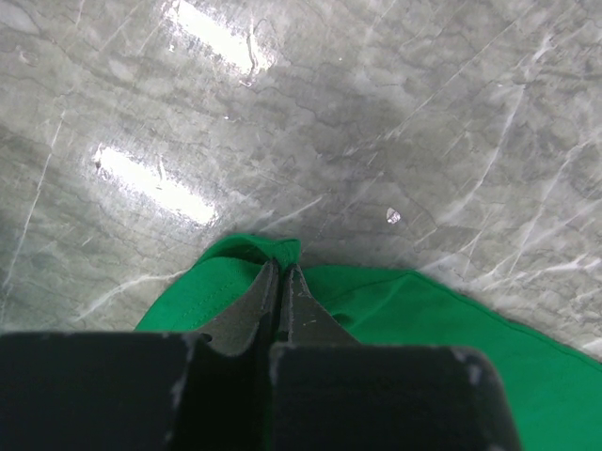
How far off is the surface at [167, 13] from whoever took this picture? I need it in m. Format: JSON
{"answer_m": 0.135}
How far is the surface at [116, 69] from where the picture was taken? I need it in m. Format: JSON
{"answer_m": 0.140}
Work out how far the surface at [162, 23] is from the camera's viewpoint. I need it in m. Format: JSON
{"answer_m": 0.136}
